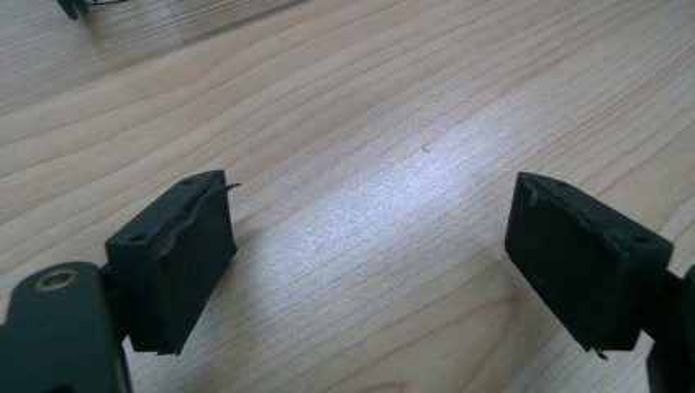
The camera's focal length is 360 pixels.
Q1. I need to know which of the point at (581, 272) and the point at (677, 146) is farther from the camera. Use a full sentence.
A1. Between the point at (581, 272) and the point at (677, 146), the greater distance from the camera belongs to the point at (677, 146).

Q2. does the point at (343, 313) exceed 210 millimetres in distance from the camera
A2. No

Q3. distance camera the point at (135, 364)
Use a full sentence.
A3. In this image, the depth of the point at (135, 364) is roughly 91 millimetres.

Q4. Estimate, in the real 3D scene, the distance from the point at (213, 271) to the point at (677, 146). Use a full sentence.
A4. The distance separating the point at (213, 271) and the point at (677, 146) is roughly 161 millimetres.

Q5. The point at (213, 271) further away than the point at (661, 213)?
A5. No

Q6. Range to the point at (545, 243)? Use a full sentence.
A6. The camera sees the point at (545, 243) at a depth of 78 millimetres.

